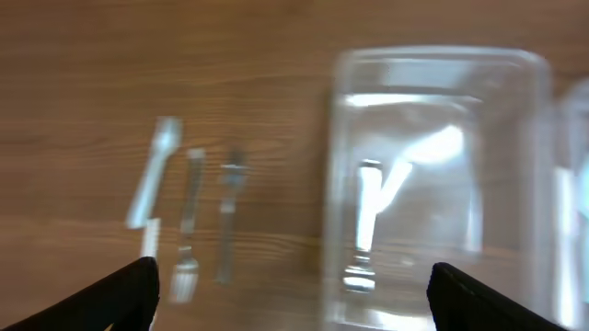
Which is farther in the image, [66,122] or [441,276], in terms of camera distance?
[66,122]

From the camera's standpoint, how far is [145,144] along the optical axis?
1.382 feet

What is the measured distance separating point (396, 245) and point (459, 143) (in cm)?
14.7

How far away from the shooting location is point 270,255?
38.4 cm

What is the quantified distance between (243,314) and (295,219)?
14.0 cm

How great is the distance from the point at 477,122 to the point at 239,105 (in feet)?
0.996

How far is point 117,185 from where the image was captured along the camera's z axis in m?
0.421

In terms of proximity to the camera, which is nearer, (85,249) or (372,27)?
(372,27)

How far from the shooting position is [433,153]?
1.209ft

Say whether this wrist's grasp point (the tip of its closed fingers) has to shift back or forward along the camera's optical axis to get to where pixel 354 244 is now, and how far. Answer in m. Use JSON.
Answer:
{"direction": "forward", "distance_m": 0.277}

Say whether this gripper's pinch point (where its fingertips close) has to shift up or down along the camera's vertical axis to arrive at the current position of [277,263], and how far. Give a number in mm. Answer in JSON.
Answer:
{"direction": "down", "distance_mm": 90}

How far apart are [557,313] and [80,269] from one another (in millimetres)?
601

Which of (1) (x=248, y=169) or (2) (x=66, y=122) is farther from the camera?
(2) (x=66, y=122)

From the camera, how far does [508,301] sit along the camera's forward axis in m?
0.068

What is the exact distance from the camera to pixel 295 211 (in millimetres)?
385

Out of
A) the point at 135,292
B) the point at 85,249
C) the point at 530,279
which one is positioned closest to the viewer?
the point at 135,292

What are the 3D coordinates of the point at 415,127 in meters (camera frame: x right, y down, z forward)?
(0.150, -0.049, 0.374)

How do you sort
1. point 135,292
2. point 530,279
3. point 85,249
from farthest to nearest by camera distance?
1. point 85,249
2. point 530,279
3. point 135,292

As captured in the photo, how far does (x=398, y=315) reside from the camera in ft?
1.174

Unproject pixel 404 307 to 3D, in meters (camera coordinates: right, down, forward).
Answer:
(0.131, 0.170, 0.358)

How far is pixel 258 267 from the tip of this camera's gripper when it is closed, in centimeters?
30.9

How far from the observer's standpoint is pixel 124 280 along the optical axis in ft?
0.253

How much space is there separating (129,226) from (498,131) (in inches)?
19.53

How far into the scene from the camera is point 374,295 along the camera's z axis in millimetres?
364

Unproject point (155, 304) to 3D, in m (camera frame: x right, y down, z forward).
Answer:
(-0.044, 0.043, 0.093)

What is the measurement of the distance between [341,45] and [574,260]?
1.220ft

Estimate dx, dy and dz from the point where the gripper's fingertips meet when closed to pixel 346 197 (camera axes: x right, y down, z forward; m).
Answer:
(0.065, 0.005, 0.284)
